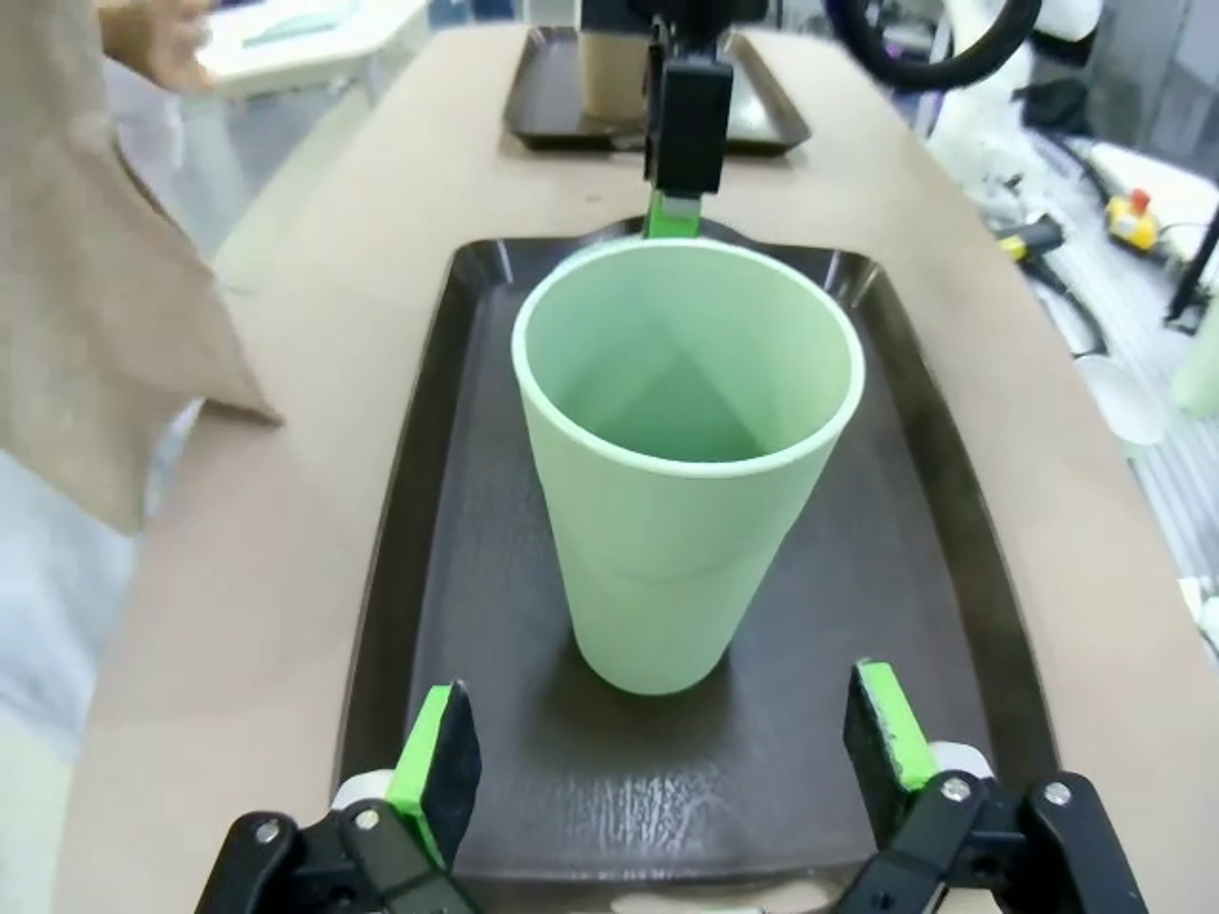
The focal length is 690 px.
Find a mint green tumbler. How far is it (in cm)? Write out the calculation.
Position in the image: (692, 372)
Endpoints: (565, 589), (746, 250)
Apparent size = sqrt((746 - 565)^2 + (589 - 250)^2) = 384 px
Actual size: about 12.0 cm
Depth = focal length * actual size / apparent size = 690 * 12.0 / 384 = 21.6 cm
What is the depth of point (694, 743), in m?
0.261
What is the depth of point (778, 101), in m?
0.640
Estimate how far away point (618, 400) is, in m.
0.228
